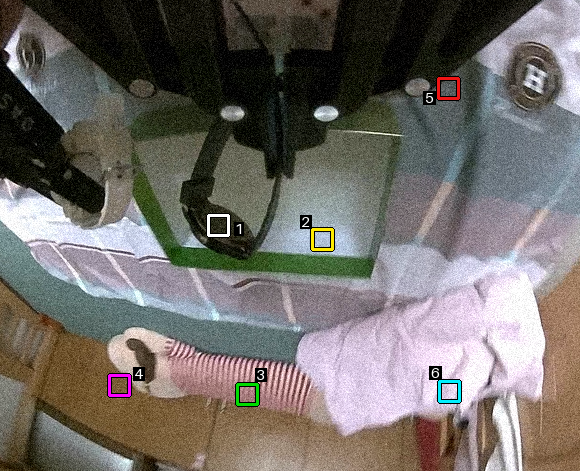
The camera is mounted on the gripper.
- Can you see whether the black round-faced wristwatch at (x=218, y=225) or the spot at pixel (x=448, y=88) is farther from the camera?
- The spot at pixel (x=448, y=88)
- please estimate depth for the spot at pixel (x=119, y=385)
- 107.1 centimeters
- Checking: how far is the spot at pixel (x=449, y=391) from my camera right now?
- 45.9 centimeters
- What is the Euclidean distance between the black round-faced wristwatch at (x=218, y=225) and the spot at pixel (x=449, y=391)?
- 57.6 centimeters
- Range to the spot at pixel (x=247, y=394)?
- 87.9 centimeters
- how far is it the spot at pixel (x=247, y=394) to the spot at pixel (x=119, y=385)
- 70.4 centimeters
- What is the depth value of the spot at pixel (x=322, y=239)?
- 39.7 centimeters
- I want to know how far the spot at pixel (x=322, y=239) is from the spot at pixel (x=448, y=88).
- 25.1 centimeters
